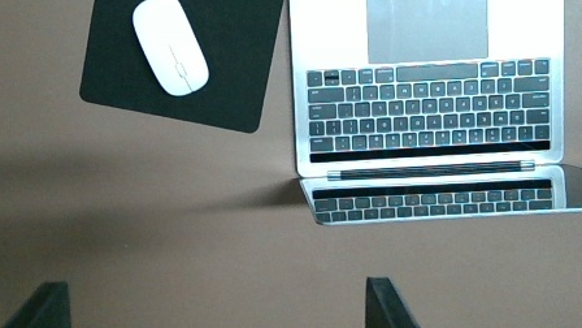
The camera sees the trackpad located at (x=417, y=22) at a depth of 55.5 cm.
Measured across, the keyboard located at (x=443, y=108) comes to 10.1 cm.
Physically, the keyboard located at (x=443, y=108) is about 27.4 cm in length.
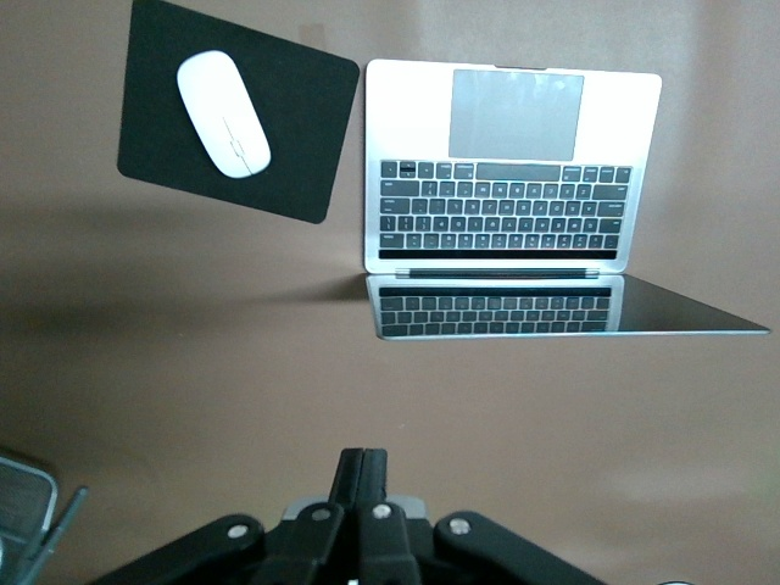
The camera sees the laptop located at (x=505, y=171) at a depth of 49.2 cm.
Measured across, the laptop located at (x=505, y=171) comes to 30.1 cm.
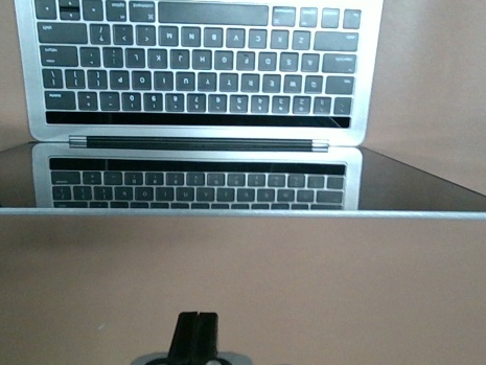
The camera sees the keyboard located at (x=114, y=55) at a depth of 34.1 cm.
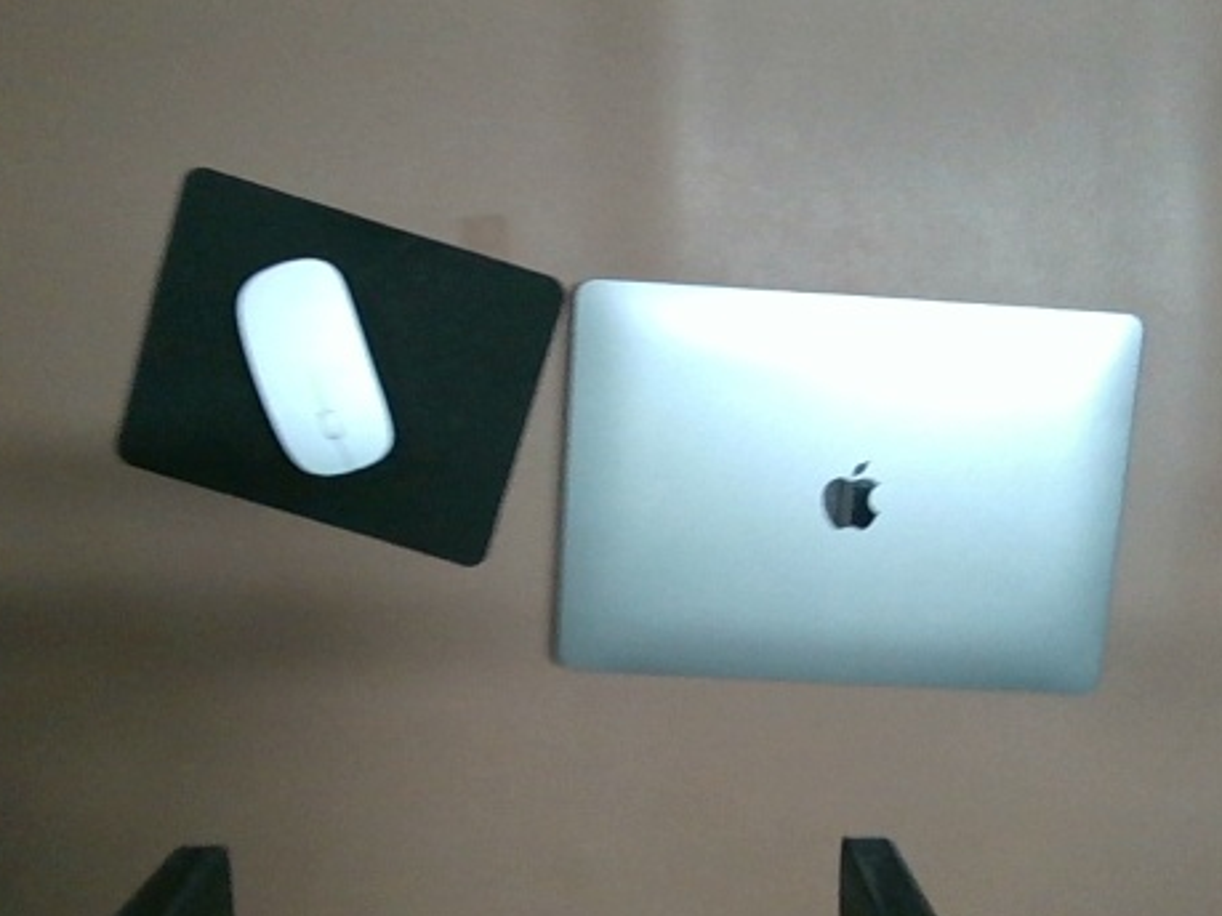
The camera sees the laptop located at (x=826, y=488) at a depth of 55.6 cm.
